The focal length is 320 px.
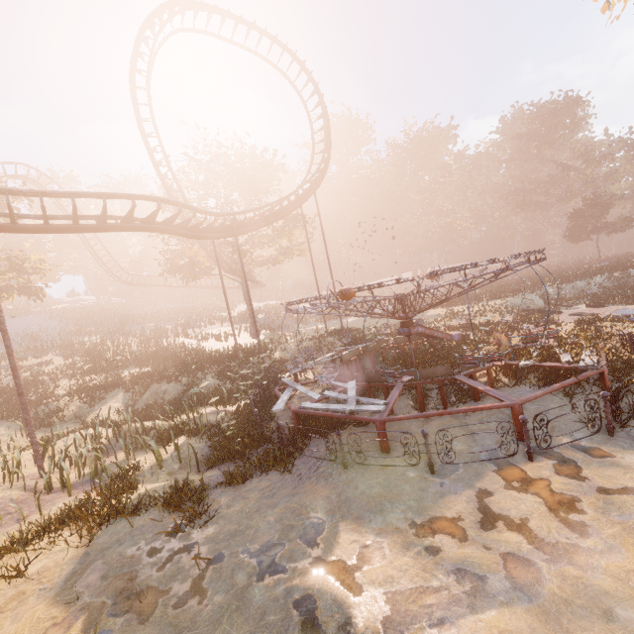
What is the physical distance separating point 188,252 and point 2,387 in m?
16.2

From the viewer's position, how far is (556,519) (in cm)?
504

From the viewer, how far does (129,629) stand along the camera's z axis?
463cm

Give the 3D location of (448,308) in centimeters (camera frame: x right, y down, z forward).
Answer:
(1192, -76, 2878)

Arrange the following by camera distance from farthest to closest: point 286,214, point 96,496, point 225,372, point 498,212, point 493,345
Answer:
point 498,212
point 286,214
point 225,372
point 493,345
point 96,496

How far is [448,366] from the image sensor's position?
9992 mm

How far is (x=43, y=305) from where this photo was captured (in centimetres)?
6216

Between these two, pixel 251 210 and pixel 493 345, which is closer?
pixel 493 345

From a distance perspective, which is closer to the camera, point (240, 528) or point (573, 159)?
point (240, 528)

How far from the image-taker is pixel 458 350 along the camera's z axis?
48.5 ft

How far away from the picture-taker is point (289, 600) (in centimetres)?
455

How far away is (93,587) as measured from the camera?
5.57m

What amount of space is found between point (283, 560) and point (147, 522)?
3.79 metres

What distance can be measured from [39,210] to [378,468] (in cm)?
7089

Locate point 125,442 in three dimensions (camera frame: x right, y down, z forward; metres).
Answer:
(-7.62, 4.98, 12.59)

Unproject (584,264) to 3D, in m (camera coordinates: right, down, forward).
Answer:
(36.22, -7.03, 42.84)

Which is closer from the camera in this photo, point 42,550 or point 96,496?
point 42,550

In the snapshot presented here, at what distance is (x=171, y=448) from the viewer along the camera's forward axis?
1144 centimetres

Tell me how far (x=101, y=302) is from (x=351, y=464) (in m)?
72.5

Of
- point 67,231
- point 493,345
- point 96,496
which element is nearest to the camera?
point 96,496

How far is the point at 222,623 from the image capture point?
174 inches

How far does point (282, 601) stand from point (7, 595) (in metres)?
5.42

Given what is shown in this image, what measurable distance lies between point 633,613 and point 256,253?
6877cm
